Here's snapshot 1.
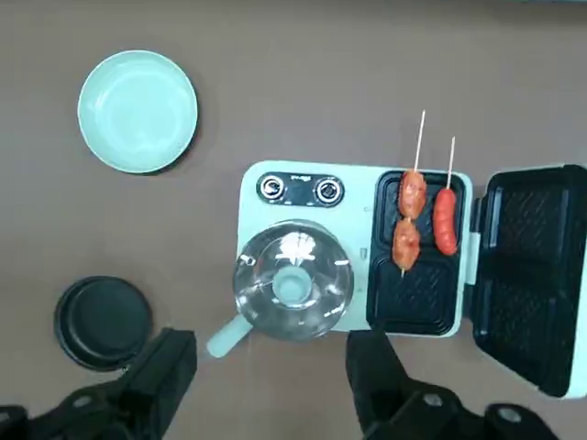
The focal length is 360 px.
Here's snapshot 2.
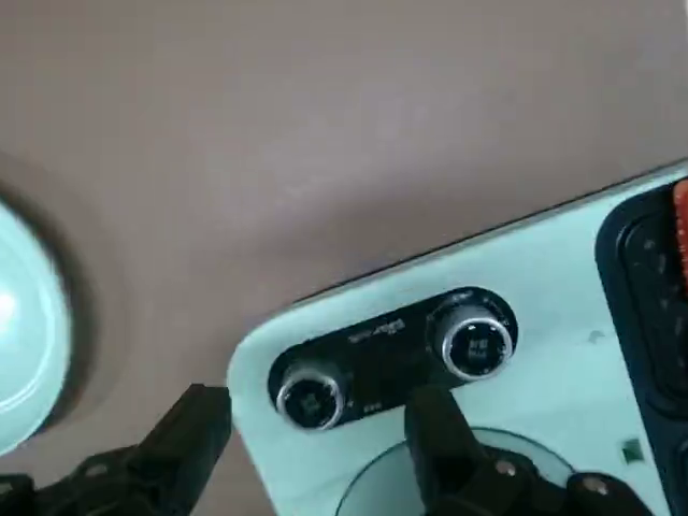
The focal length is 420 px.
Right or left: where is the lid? left
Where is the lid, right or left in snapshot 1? right
